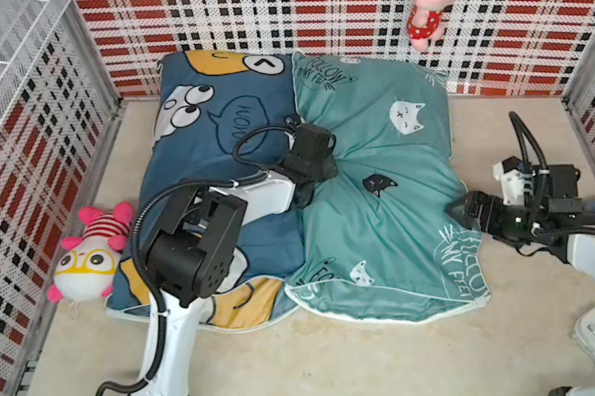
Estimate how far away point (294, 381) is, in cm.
81.7
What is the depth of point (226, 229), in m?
0.573
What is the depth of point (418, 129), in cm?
106.0
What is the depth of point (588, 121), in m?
1.219
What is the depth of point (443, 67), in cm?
123.8
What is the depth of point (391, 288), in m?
0.913
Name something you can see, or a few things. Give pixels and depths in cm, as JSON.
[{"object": "green cat pillowcase pillow", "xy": [384, 239], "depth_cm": 90.8}, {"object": "blue cartoon pillowcase pillow", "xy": [219, 115], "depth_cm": 99.6}]
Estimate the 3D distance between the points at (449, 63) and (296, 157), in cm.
58.2
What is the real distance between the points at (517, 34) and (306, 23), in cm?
50.0
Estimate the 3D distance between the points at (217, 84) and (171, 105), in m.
0.107
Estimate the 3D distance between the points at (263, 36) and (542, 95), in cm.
73.1
